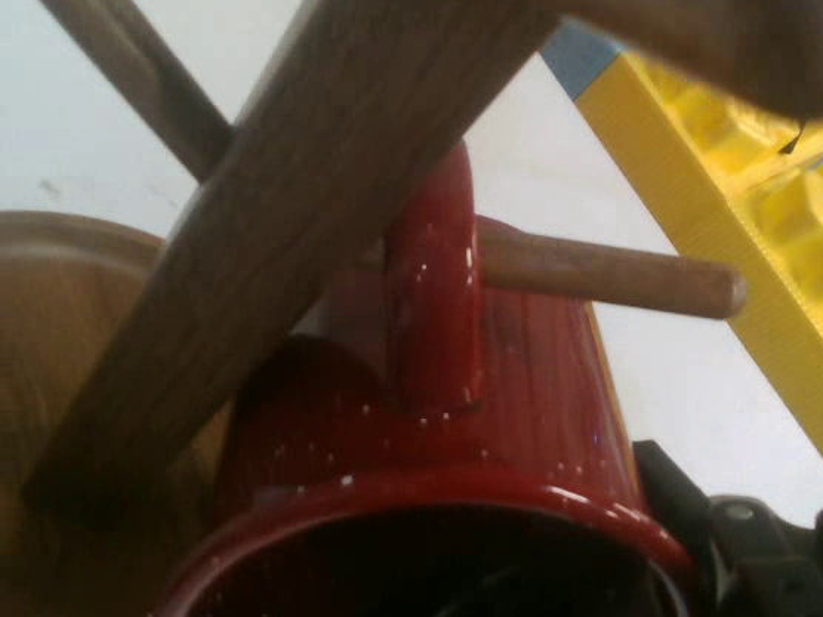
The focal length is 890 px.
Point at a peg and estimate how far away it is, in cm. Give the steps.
Location: (620, 275)
Opposite edges: (482, 255), (745, 295)
Span in the image = sqrt((745 - 482)^2 + (295 - 255)^2) = 266 px
Actual span ≈ 4.2 cm
Depth = focal length * actual span / span in the image = 890 * 4.2 / 266 = 14.1 cm
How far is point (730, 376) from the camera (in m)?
0.438
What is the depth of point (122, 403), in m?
0.177
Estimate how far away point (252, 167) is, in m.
0.127
